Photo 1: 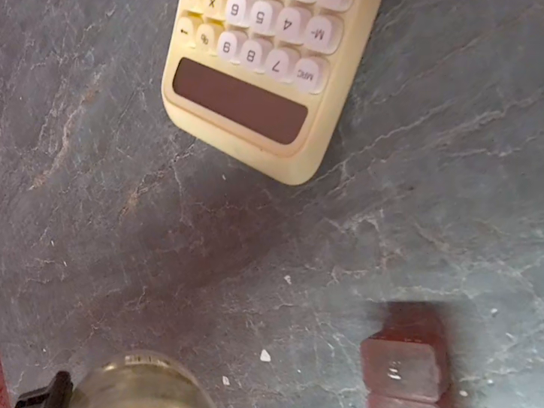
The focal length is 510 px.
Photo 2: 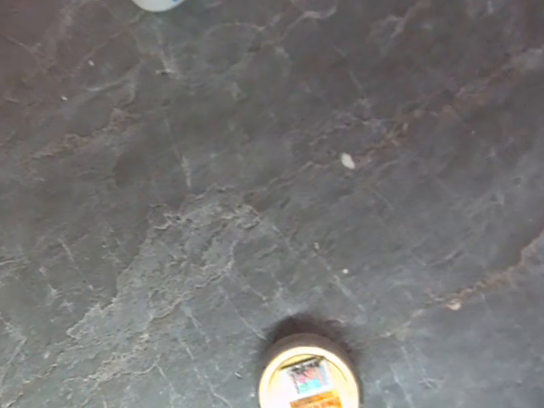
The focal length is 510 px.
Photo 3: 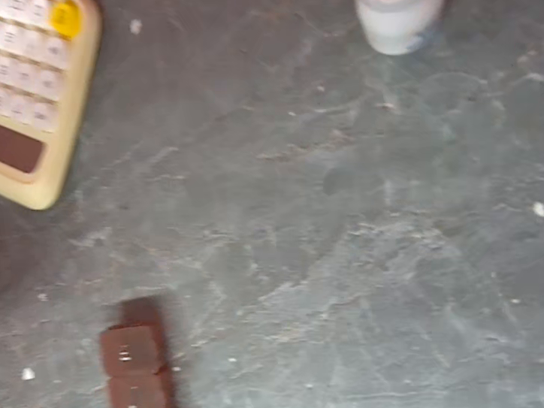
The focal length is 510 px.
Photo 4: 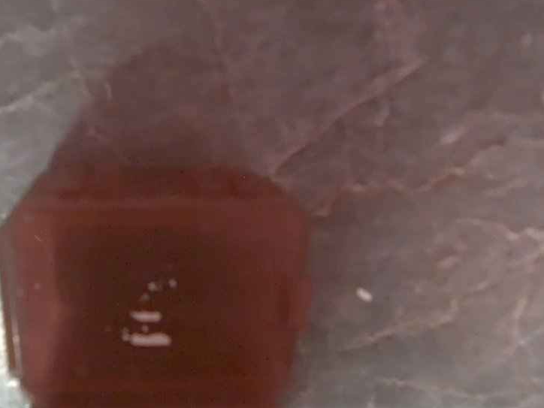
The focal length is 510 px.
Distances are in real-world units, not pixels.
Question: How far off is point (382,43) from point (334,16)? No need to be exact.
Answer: About 8 millimeters.

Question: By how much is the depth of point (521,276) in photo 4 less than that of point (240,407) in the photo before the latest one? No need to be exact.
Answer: 197 millimeters.

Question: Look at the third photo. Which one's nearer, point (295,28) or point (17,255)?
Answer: Point (295,28).

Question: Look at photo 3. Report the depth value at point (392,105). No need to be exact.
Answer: About 284 millimeters.

